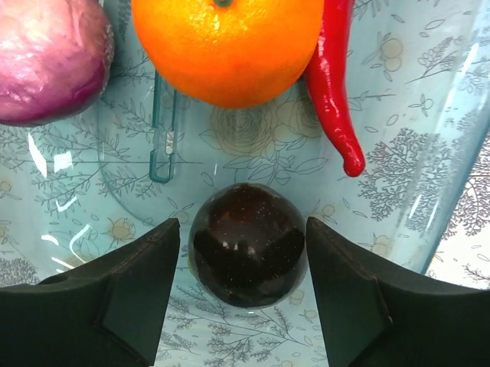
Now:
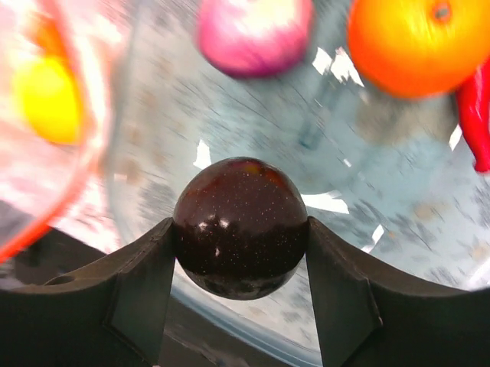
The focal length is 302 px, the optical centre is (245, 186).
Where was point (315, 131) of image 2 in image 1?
[169, 156]
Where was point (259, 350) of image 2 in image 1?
out of view
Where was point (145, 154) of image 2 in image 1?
out of view
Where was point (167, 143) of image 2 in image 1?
[1, 208]
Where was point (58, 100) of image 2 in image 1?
out of view
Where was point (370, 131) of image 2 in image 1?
[231, 144]
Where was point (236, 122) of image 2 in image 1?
[74, 166]
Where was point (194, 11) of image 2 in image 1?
out of view
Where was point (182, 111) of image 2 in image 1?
[3, 165]
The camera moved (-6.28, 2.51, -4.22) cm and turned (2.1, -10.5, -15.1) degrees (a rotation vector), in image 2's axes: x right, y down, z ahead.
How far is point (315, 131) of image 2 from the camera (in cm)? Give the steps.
In image 1: (169, 156)
Lens distortion: small
With the camera's turn undone = (169, 156) rotated by (-2.1, 10.5, 15.1) degrees = (234, 157)
Disparity in x = 234 − 315 = -81 px
Pixels from centre = 234 − 245 = -11 px
Depth = (focal length × move right − pixels from centre × move ahead) / disparity = (302 × (-6.28) − (-11) × (-4.22)) / (-81) = (-1896.56 − 46.42) / (-81) = -1942.98 / (-81) = 24.0 cm
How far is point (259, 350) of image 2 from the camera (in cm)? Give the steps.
In image 1: out of view, so can't triangulate
Estimated depth ≈ 31.3 cm
